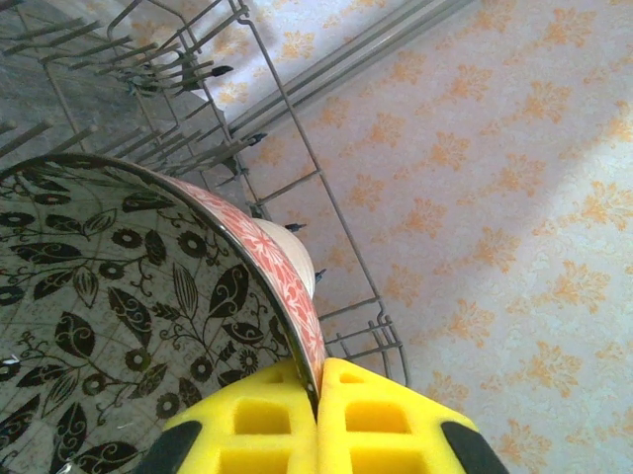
<question>What's the camera's distance to the pink-patterned bowl seen at [119, 296]? Reply in plain English.</question>
<answer>Depth: 14 cm.</answer>
<question>What's the camera's distance to the spot at [339, 322]? Reply in plain English.</question>
<answer>Depth: 54 cm.</answer>
<question>What's the camera's distance to the spot at [159, 302]? Reply in plain English.</question>
<answer>Depth: 14 cm.</answer>
<question>What's the camera's distance to the spot at [226, 382]? Reply in plain English.</question>
<answer>Depth: 14 cm.</answer>
<question>What's the camera's distance to the spot at [80, 93]? Reply in plain English.</question>
<answer>Depth: 38 cm.</answer>
<question>What's the camera's distance to the spot at [122, 63]? Reply in plain English.</question>
<answer>Depth: 45 cm.</answer>
<question>In three-dimensional space, how far apart are the spot at [184, 29] and the pink-patterned bowl seen at [119, 296]? Reply in plain English.</question>
<answer>My estimate is 43 cm.</answer>
